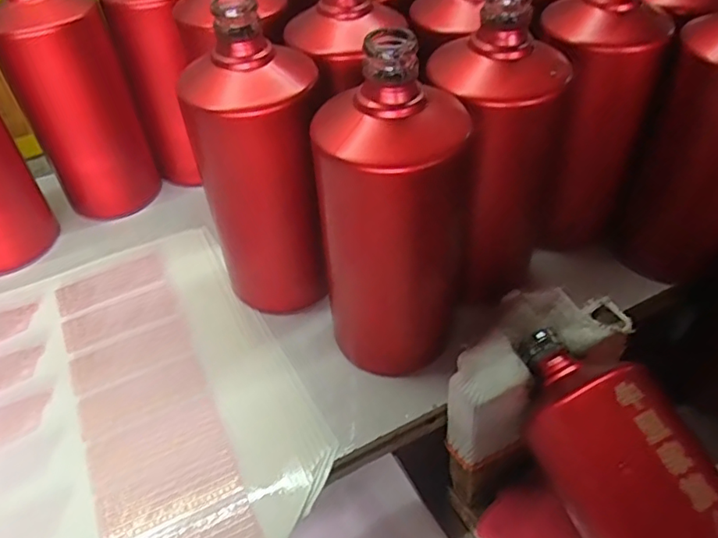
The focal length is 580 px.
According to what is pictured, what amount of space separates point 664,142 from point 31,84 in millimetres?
476

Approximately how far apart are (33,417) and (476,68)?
34.2 centimetres

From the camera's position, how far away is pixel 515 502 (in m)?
0.378

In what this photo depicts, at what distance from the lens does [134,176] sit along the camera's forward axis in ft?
1.662

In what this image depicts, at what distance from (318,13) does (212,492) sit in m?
0.294

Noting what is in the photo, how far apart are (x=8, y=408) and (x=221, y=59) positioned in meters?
0.258

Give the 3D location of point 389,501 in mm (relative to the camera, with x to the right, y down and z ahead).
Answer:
(23, 172, 430)

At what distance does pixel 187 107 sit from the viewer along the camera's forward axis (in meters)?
0.326

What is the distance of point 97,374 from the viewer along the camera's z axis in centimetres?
38.9

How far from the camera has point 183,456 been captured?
1.137ft

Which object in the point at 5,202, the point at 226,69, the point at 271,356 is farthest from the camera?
the point at 5,202

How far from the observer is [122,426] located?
14.26 inches

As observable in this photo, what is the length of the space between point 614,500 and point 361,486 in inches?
7.61

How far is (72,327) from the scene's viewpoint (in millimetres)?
424

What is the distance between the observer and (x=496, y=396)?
1.109ft

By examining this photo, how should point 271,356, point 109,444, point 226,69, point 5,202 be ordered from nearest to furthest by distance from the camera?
point 226,69
point 109,444
point 271,356
point 5,202

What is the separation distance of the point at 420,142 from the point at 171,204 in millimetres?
309

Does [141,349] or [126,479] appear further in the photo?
[141,349]

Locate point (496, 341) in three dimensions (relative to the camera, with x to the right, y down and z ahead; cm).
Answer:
(8.5, 4.5, 36.1)

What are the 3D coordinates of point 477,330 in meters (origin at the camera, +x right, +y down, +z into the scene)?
(0.081, 0.042, 0.397)

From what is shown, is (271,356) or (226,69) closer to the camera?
(226,69)

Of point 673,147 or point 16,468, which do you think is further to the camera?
point 673,147

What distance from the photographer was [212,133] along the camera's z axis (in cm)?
33.5
